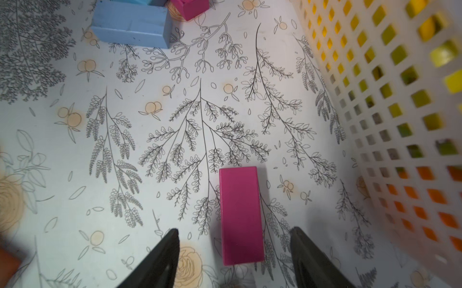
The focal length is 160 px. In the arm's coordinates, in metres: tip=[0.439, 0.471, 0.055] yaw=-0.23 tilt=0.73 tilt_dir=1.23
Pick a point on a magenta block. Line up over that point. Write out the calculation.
Magenta block: at (241, 216)
Going straight down, the gripper lands at: (231, 229)
Error right in the image ≈ 0.007 m
Error up in the image ≈ 0.008 m
Image right, in the arm's axes = (cos(yaw), sin(yaw)) = (cos(-0.23), sin(-0.23)) = (0.974, -0.228)
Image up, in the arm's axes = (-sin(yaw), cos(yaw)) = (0.228, 0.974)
Move = error right × image right + error up × image up = 0.007 × (0.974, -0.228) + 0.008 × (0.228, 0.974) = (0.009, 0.006) m
New position = tip + move = (0.439, 0.471) + (0.009, 0.006) = (0.448, 0.477) m
Length of the move = √(0.009² + 0.006²) = 0.011 m
Lined up to begin with (within 0.02 m)? 0.011 < 0.02, so yes
